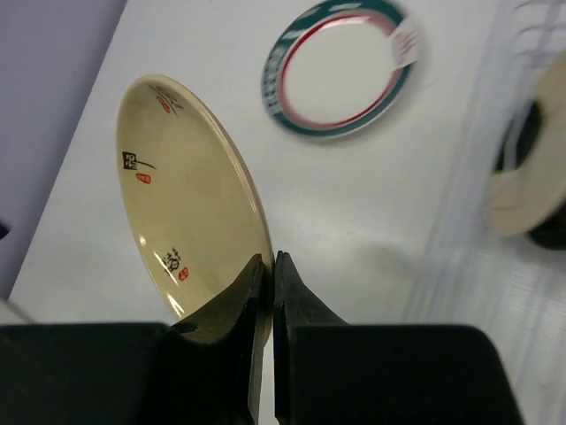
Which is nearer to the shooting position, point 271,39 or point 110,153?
point 271,39

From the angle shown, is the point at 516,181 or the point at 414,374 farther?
the point at 516,181

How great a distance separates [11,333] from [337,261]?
0.365 metres

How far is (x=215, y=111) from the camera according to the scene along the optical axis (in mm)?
523

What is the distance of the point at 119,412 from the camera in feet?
0.096

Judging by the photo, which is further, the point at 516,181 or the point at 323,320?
the point at 516,181

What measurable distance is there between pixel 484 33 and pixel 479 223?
211 mm

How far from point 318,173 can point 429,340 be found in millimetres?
395

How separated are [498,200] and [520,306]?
3.75 inches

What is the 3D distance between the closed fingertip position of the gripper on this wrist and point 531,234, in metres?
0.206

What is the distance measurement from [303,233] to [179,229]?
0.708ft

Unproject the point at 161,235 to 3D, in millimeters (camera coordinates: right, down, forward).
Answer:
(-80, 14, 226)

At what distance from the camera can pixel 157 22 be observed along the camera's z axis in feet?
2.102

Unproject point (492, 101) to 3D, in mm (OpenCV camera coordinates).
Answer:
(212, -116, 354)

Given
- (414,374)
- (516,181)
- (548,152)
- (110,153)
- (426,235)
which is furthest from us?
(110,153)

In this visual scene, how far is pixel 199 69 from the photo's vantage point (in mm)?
560

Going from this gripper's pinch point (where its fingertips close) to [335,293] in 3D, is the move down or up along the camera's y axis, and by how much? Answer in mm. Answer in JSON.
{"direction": "down", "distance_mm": 66}

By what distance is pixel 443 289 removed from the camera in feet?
1.097

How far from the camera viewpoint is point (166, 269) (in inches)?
8.94

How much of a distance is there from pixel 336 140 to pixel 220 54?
0.261 meters

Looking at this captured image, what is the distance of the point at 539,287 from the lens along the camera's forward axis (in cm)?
30.2

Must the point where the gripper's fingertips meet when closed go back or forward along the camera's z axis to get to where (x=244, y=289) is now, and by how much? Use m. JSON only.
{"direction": "back", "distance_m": 0.048}

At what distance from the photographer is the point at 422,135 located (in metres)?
0.378

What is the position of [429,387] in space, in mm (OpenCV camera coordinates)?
(13, 15, 30)

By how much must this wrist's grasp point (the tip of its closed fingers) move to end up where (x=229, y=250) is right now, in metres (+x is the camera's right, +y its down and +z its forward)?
(-0.024, -0.001, 0.037)

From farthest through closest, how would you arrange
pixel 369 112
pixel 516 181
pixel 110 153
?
pixel 110 153 > pixel 369 112 > pixel 516 181

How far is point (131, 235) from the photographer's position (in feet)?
1.776
